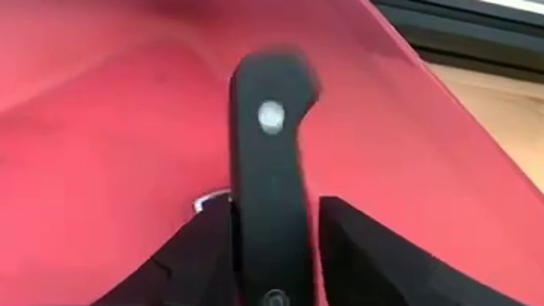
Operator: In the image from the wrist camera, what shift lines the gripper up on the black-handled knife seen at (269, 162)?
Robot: Left: 0.4 cm; up: 1.7 cm
